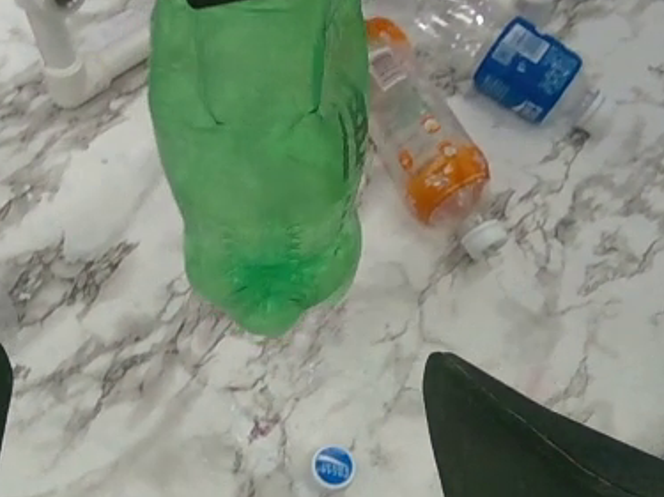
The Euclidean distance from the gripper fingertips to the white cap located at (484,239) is 41 centimetres.
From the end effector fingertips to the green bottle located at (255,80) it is 7 centimetres.
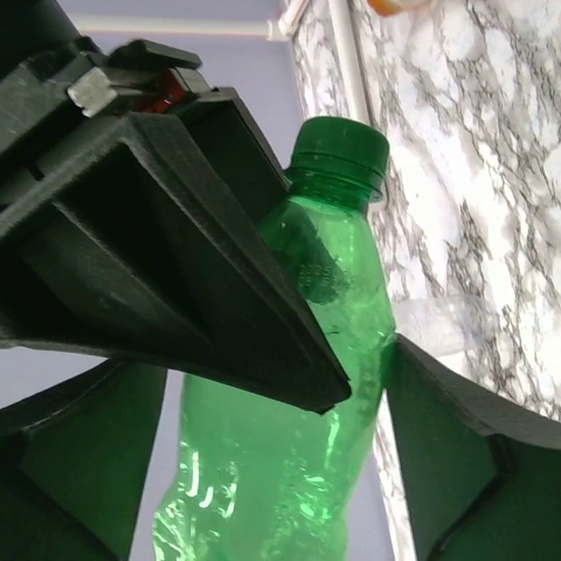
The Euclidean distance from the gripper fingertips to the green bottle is 4 centimetres.
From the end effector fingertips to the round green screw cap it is 6 centimetres.
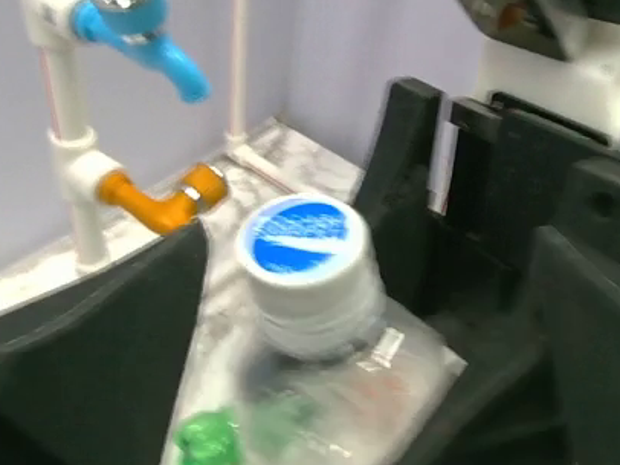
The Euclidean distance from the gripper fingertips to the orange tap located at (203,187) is 37 centimetres.
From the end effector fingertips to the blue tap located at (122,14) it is 26 centimetres.
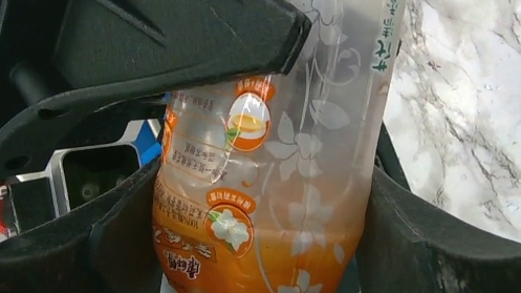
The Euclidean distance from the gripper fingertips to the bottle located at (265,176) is 5 centimetres.
